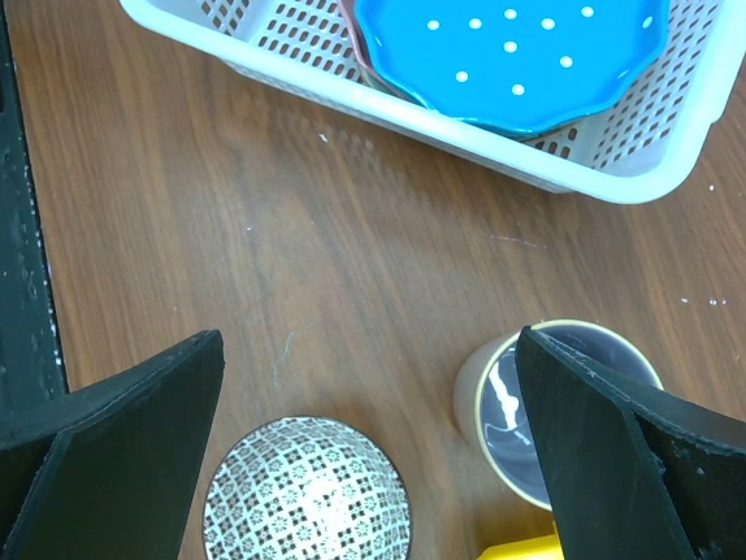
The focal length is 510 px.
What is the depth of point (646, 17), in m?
0.316
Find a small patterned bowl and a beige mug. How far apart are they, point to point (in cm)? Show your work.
Small patterned bowl: pixel (304, 507), depth ~ 25.3 cm
Beige mug: pixel (502, 425), depth ~ 33.7 cm
Difference across the image ~ 12.0 cm
Depth difference = 33.7 - 25.3 = 8.4 cm
Straight-line distance = sqrt(difference across the image**2 + depth difference**2) = sqrt(12.0**2 + 8.4**2) = 14.6 cm
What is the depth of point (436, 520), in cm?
33.1
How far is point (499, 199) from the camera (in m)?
0.368
